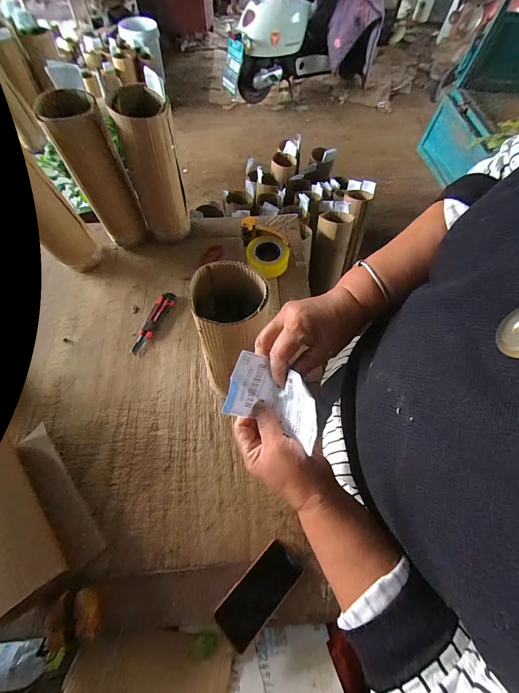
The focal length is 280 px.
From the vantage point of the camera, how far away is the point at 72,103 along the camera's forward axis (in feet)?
1.841

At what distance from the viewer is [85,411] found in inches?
24.81

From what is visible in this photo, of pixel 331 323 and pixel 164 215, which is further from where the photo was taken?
pixel 164 215

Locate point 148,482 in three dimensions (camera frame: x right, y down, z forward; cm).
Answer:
(-22.9, 28.1, 58.3)

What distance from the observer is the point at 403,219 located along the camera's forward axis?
182.4cm

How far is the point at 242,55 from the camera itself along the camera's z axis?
70.36 inches

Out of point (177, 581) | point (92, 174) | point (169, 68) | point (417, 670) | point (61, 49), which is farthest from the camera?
point (169, 68)

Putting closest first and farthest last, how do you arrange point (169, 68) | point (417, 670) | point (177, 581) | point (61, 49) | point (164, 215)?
point (417, 670) < point (177, 581) < point (164, 215) < point (61, 49) < point (169, 68)

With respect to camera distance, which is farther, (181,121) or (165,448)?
(181,121)

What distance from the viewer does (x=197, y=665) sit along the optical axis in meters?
0.478

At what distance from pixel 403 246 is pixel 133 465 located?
24.64 inches

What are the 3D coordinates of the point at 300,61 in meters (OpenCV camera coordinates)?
(0.301, -2.084, 2.061)

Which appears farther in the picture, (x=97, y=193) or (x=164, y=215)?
(x=164, y=215)

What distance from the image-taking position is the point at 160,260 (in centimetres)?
79.7

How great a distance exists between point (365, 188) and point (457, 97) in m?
0.759

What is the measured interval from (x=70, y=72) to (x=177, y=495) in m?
0.827

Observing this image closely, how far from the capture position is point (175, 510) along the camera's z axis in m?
0.563

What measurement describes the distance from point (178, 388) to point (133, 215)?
0.464 metres

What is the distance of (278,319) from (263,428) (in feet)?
0.383

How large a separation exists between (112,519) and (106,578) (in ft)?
0.298

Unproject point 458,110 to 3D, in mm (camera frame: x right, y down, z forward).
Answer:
(976, -1154, 1380)

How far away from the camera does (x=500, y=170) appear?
0.260 metres

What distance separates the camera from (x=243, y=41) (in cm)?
172.0
